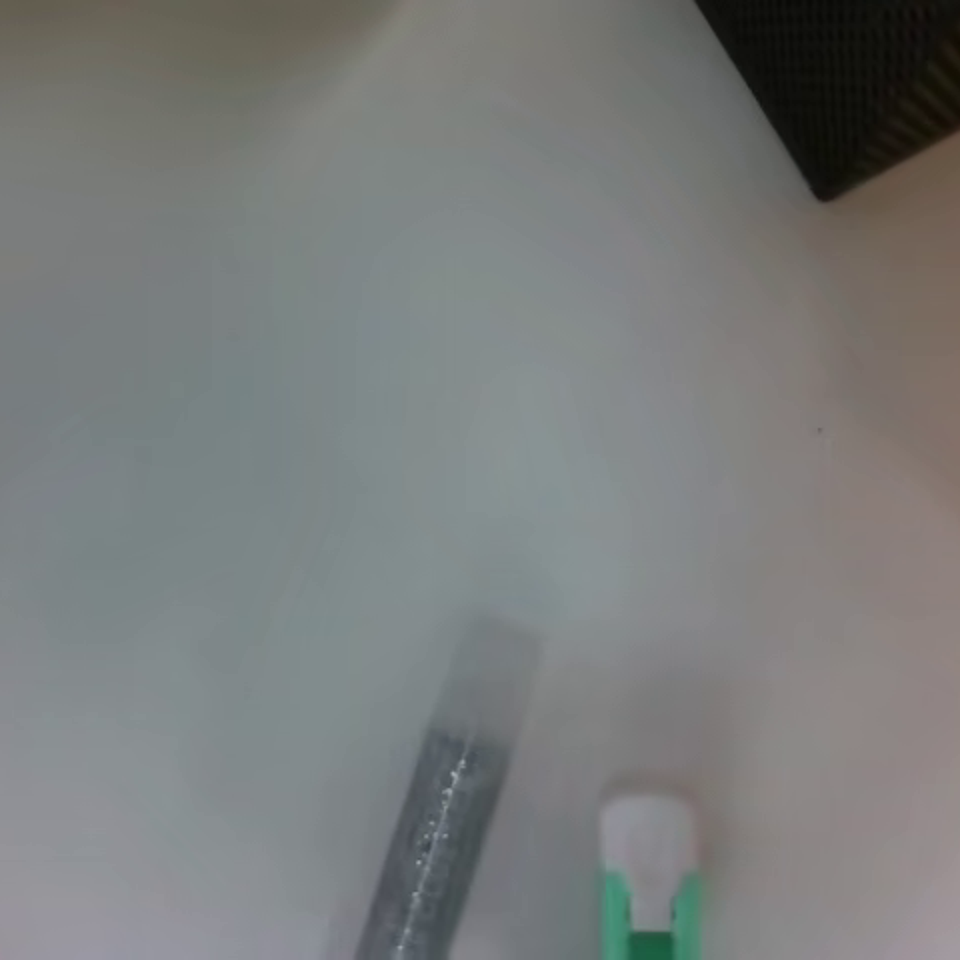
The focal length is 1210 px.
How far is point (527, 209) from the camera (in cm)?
21.9
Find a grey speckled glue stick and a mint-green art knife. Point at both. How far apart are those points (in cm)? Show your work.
Grey speckled glue stick: pixel (443, 829), depth ≈ 19.9 cm
Mint-green art knife: pixel (649, 889), depth ≈ 19.4 cm
Offset in the image plane ≈ 3.3 cm
Depth offset = 19.9 - 19.4 = 0.5 cm
Total distance = √(offset in the image plane² + depth offset²) = √(3.3² + 0.5²) = 3.3 cm
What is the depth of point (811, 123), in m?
0.200
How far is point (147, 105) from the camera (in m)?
0.230
